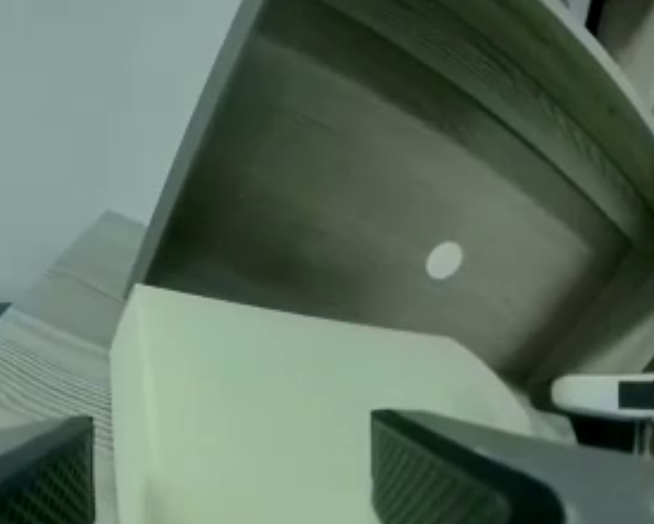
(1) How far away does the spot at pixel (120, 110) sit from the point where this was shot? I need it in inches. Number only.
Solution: 11.5
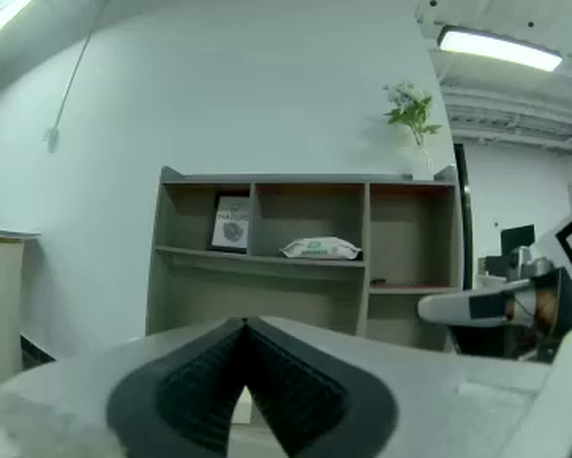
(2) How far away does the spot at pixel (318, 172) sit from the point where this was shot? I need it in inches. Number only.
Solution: 30.3
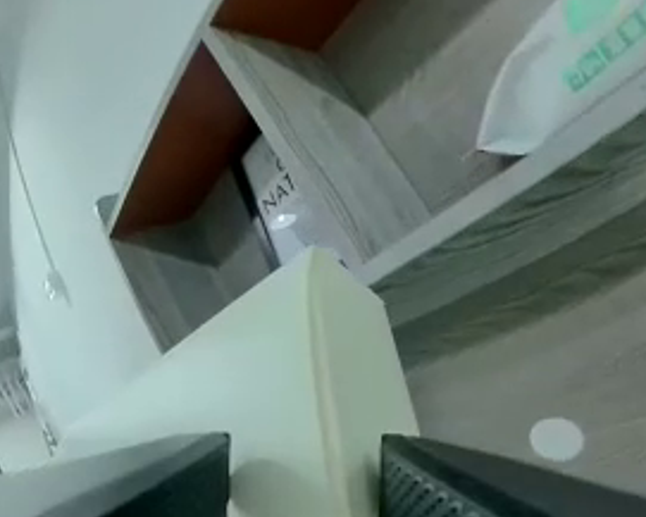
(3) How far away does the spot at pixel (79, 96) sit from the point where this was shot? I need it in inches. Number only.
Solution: 28.5
